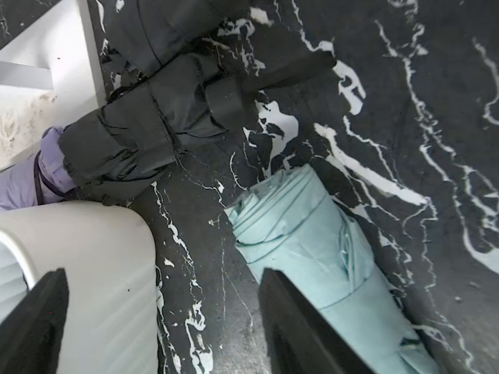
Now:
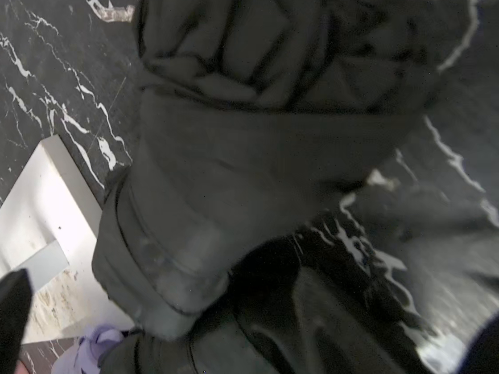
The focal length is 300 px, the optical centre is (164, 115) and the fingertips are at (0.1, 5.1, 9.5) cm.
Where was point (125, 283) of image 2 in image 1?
[128, 32]
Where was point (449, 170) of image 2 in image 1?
[293, 16]
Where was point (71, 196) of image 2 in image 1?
[82, 31]
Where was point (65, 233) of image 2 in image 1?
[61, 63]
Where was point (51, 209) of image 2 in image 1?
[57, 43]
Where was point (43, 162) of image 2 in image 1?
[69, 5]
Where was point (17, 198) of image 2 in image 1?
[26, 37]
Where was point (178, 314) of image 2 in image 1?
[154, 58]
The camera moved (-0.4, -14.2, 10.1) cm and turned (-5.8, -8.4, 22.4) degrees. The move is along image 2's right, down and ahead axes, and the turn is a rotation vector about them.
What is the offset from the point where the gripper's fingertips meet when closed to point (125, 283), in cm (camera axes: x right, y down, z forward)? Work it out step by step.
Same point in image 1: (128, 32)
Lens distortion: small
Corrected for the turn = (128, 32) rotated by (5.8, 8.4, -22.4) degrees = (135, 13)
Shift in y = 13 − 283 = -270 px
Pixels from centre = 13 − 115 = -102 px
Depth = (focal length × move down − pixels from centre × move ahead) / shift = (300 × (-14.2) − (-102) × 10.1) / (-270) = (-4260 − (-1030.2)) / (-270) = -3229.8 / (-270) = 12.0 cm
Right of the camera ≈ -1.5 cm
Down from the camera ≈ 6.3 cm
Offset = (right, down, depth) − fingertips = (-1.5, 6.3, 12.0) − (0.1, 5.1, 9.5) = (-1.6, 1.2, 2.5) cm
Between the fingers? no
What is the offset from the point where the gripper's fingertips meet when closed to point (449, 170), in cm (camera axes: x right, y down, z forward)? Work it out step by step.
Same point in image 1: (293, 16)
Lens distortion: small
Corrected for the turn = (293, 16) rotated by (5.8, 8.4, -22.4) degrees = (295, -83)
Shift in y = -83 − 170 = -253 px
Pixels from centre = -83 − 115 = -198 px
Depth = (focal length × move down − pixels from centre × move ahead) / shift = (300 × (-14.2) − (-198) × 10.1) / (-253) = (-4260 − (-1999.8)) / (-253) = -2260.2 / (-253) = 8.9 cm
Right of the camera = (x − centre x) × depth / focal length = (449 − 164) × 8.9 / 300 = 8.5 cm
Down from the camera = (y − centre y) × depth / focal length = (170 − 115) × 8.9 / 300 = 1.6 cm
Offset = (right, down, depth) − fingertips = (8.5, 1.6, 8.9) − (0.1, 5.1, 9.5) = (8.4, -3.5, -0.6) cm
Between the fingers? no
